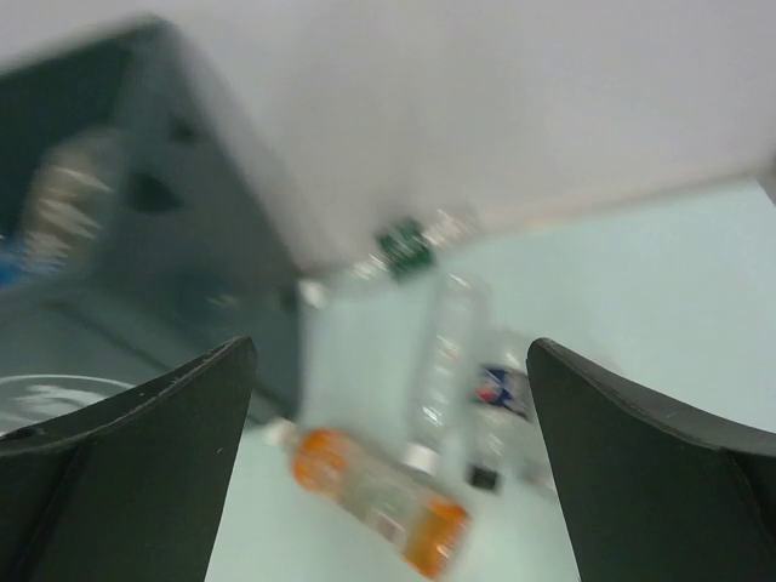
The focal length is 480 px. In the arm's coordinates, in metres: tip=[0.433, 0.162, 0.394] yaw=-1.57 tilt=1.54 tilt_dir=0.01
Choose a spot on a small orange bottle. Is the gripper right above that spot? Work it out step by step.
Small orange bottle: at (421, 521)
Spot straight below the gripper: (505, 544)
Offset right in the picture ≈ -0.061 m
Offset up in the picture ≈ 0.010 m
Picture right, in the arm's axes = (cos(yaw), sin(yaw)) = (cos(-1.57), sin(-1.57)) = (0.001, -1.000)
Picture up, in the arm's axes = (-sin(yaw), cos(yaw)) = (1.000, 0.001)
Move = offset right * picture right + offset up * picture up = -0.061 * (0.001, -1.000) + 0.010 * (1.000, 0.001) = (0.010, 0.061) m
Target = tip + move = (0.433, 0.162) + (0.010, 0.061) = (0.443, 0.223) m
Length of the move = sqrt(0.010^2 + 0.061^2) = 0.062 m
Lined up (within 0.02 m)? 0.062 >= 0.02, so no
